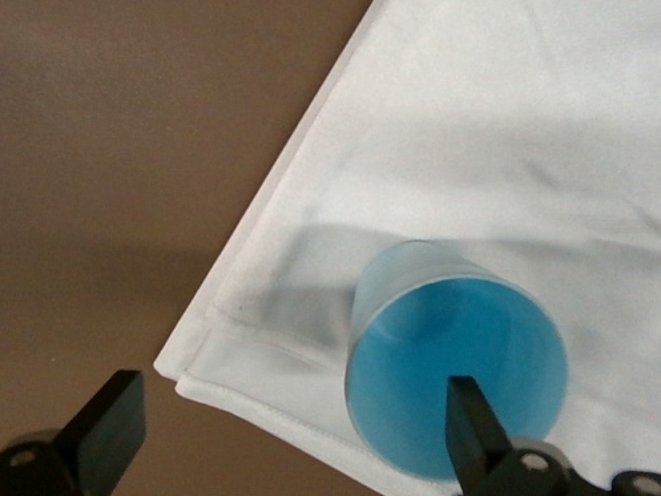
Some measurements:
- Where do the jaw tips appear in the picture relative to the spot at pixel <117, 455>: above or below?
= above
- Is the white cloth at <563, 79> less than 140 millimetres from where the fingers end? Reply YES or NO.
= NO
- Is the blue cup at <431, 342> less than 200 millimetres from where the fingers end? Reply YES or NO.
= YES
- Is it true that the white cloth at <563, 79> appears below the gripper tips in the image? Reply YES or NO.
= NO
